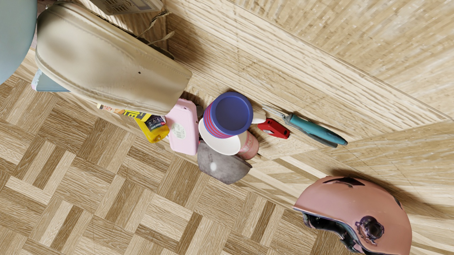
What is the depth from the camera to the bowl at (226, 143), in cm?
69.7
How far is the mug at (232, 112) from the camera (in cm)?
58.9
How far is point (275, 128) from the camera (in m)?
0.627
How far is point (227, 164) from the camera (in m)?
0.762
